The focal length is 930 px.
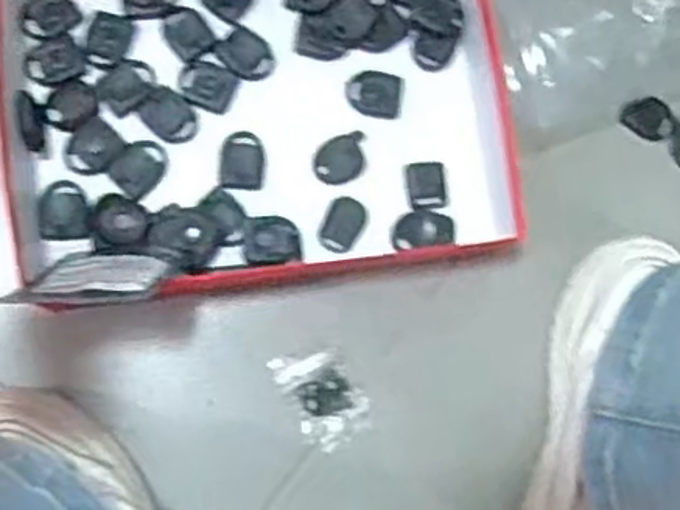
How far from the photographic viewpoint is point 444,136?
65.2 cm

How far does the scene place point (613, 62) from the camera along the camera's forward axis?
638mm

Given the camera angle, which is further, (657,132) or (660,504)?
(657,132)

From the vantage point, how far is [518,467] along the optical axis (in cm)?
62.6

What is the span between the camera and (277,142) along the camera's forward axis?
2.084 feet

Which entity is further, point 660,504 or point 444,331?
point 444,331

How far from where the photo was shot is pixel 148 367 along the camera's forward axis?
0.615m

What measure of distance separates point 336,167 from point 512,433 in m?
0.216

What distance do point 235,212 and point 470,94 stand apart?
188mm

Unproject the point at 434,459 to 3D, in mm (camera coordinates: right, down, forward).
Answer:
(64, 137, 626)

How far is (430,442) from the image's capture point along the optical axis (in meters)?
0.628

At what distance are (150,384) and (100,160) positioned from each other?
153mm

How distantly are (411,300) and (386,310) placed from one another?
0.018 m

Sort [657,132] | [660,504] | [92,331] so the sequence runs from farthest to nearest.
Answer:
[657,132], [92,331], [660,504]

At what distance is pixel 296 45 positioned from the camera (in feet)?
2.115

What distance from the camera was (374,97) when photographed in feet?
2.125

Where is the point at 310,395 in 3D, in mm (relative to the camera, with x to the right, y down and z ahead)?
(-20, 94, 622)

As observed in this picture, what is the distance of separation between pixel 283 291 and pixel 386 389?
0.316ft

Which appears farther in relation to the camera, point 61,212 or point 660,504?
point 61,212

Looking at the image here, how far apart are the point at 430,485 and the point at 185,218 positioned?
241mm

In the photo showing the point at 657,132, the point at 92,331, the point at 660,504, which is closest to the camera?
the point at 660,504

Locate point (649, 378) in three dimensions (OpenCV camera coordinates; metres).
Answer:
(0.165, 0.066, 0.496)

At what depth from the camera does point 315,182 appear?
63.5 cm
